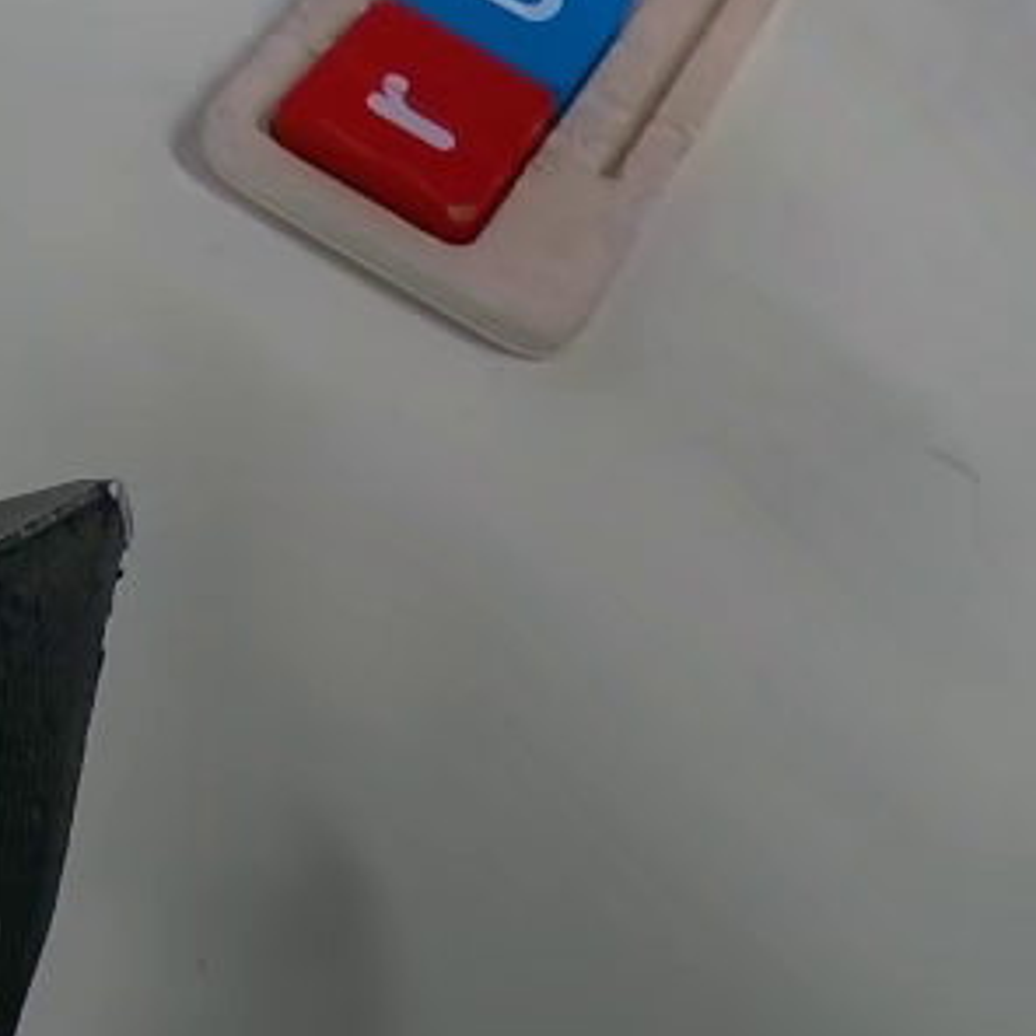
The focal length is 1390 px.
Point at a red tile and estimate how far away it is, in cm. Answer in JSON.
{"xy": [411, 113], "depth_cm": 19.3}
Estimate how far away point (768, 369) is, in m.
0.193
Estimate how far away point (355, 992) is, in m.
0.134
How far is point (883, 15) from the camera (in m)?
0.239
